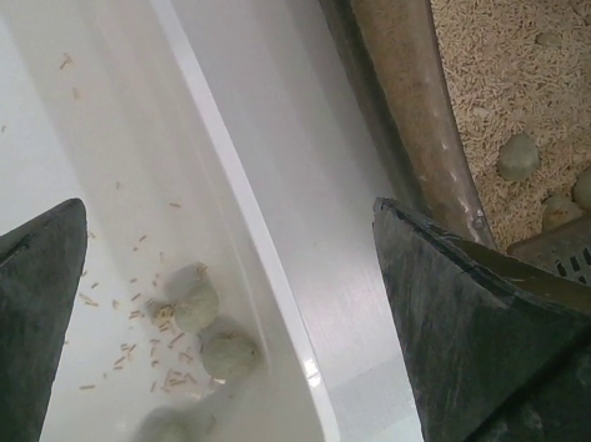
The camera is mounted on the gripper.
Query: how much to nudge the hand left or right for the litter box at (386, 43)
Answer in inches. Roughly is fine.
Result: right: 3 inches
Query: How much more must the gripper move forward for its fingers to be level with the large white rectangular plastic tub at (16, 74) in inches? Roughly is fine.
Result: 6 inches
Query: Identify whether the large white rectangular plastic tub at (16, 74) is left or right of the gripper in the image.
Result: left
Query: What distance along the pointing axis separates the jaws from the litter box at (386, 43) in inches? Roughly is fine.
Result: 5 inches
